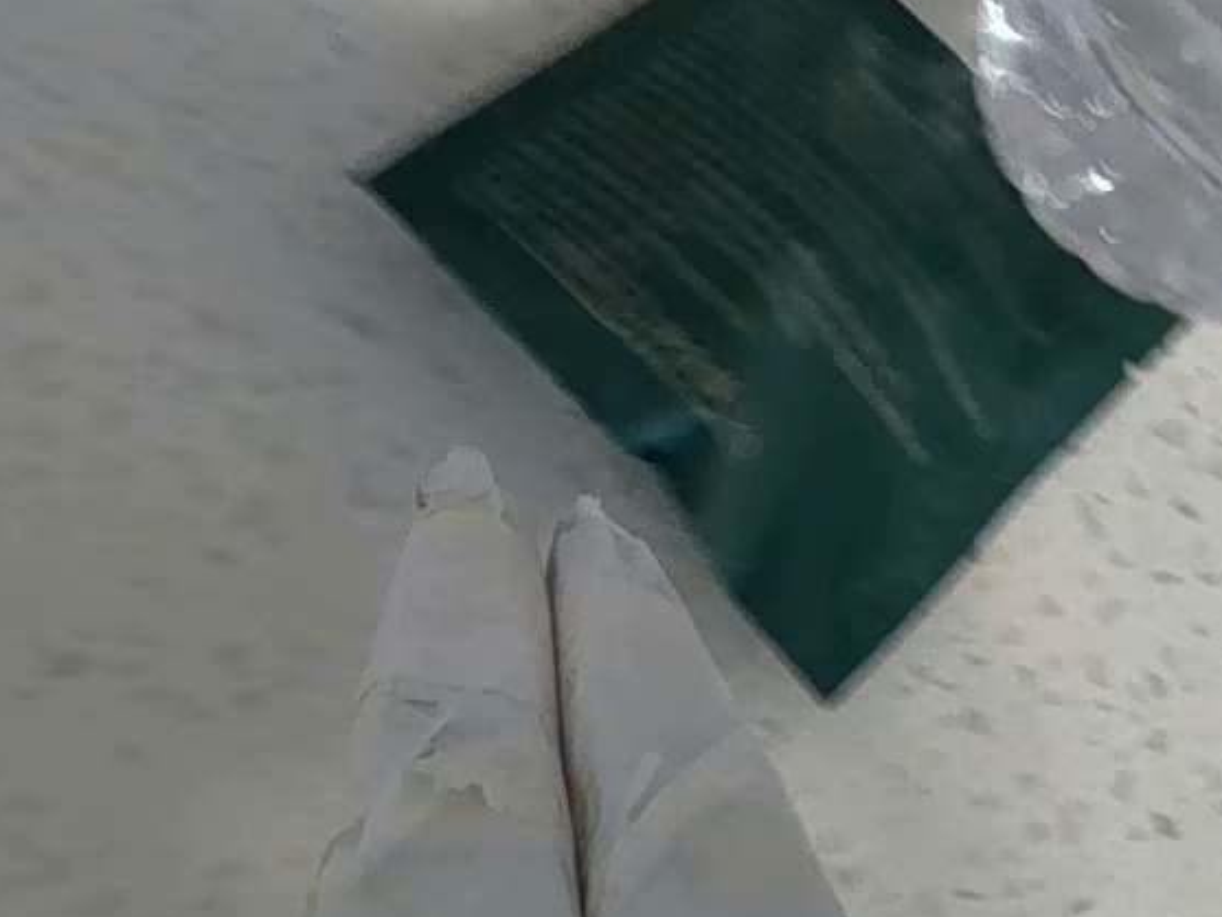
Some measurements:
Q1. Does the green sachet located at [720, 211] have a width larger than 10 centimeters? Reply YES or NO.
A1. NO.

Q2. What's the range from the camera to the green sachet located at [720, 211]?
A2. From the viewpoint of this photo, the green sachet located at [720, 211] is 16 centimeters away.

